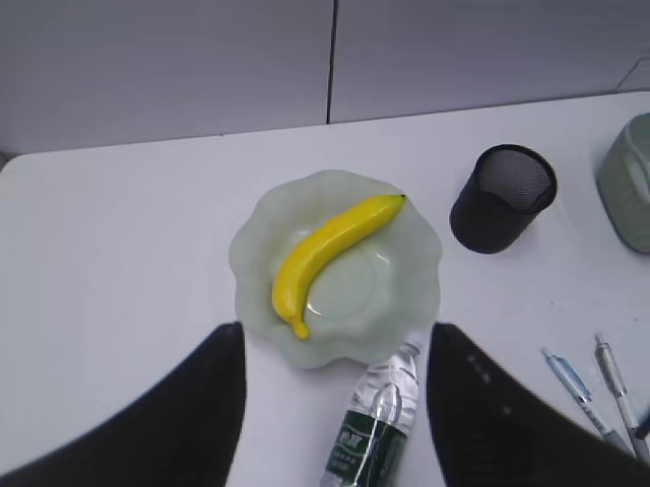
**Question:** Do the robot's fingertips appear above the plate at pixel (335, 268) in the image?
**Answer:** No.

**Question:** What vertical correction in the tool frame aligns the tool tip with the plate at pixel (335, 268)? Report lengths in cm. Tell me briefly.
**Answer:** You'd move 16.7 centimetres down.

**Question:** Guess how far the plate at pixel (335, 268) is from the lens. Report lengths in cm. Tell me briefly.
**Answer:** The plate at pixel (335, 268) sits about 55.4 centimetres away.

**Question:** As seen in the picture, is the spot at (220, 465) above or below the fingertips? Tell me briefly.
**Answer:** The spot at (220, 465) appears below the fingertips in the picture.

